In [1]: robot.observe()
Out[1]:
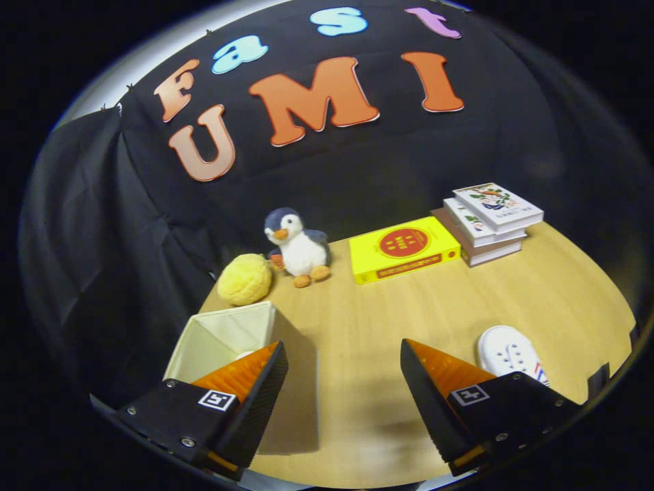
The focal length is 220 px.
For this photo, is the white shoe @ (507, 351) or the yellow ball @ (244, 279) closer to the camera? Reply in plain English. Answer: The white shoe sits closer.
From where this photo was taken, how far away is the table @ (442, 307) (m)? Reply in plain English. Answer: The camera is 0.362 metres from the table @ (442, 307).
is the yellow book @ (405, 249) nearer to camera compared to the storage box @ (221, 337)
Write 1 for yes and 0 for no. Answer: 0
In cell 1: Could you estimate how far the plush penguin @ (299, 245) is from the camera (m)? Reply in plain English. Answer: The depth is 0.557 metres.
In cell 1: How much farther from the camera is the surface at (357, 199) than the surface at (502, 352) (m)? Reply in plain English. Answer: Roughly 0.548 metres farther from the camera.
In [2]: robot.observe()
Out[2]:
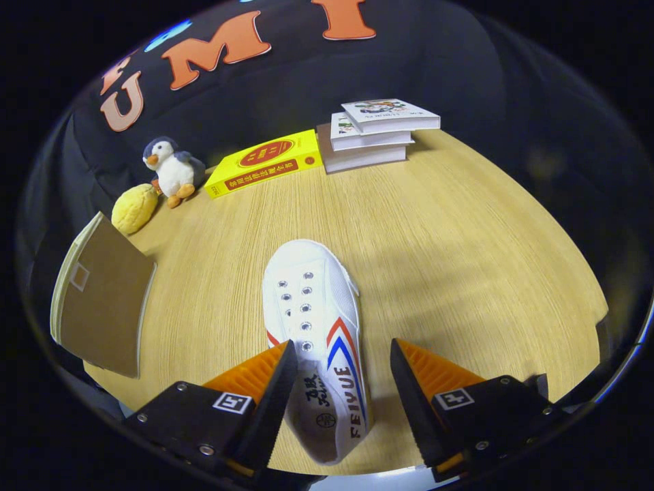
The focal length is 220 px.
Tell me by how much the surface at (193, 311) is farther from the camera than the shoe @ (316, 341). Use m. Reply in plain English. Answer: About 0.105 metres.
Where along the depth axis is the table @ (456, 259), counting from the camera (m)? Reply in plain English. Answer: That's 0.218 metres.
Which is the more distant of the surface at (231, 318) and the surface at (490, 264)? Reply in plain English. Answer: It's the surface at (231, 318).
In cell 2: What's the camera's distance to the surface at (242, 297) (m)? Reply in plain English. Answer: It's 0.251 metres away.
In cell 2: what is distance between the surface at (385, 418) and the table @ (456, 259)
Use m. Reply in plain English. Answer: About 0.199 metres apart.
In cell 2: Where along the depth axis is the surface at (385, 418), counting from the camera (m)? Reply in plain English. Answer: It's roughly 0.126 metres from the lens.
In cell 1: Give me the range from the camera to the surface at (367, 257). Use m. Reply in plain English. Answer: Approximately 0.523 metres.
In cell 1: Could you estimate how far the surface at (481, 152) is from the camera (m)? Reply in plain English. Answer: I'd estimate 0.579 metres.
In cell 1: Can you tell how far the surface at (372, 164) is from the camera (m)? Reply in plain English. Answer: It's about 0.675 metres away.
